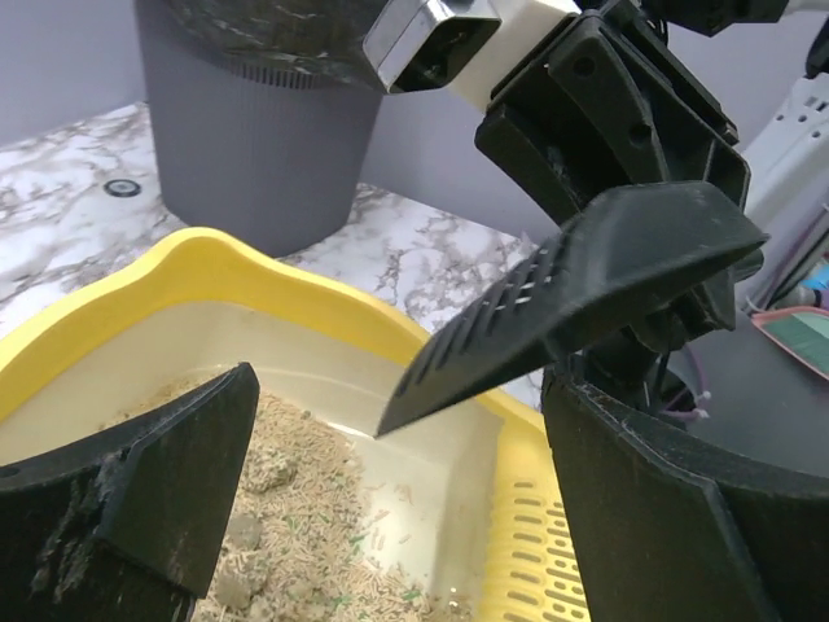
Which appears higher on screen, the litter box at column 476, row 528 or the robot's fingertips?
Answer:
the robot's fingertips
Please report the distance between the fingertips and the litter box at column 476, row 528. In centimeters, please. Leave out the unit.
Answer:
26.9
